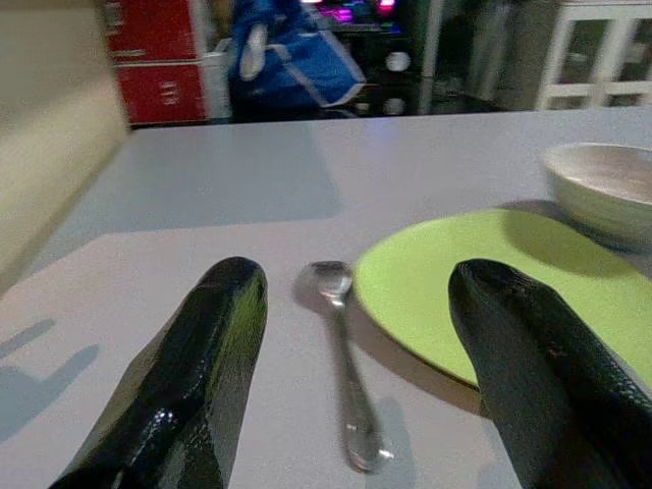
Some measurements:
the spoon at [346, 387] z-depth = 236 mm
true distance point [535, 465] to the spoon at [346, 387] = 175 mm
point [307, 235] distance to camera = 388 mm
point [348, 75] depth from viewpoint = 879 mm
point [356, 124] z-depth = 749 mm
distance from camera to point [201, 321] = 69 mm
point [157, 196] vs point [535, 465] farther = Point [157, 196]
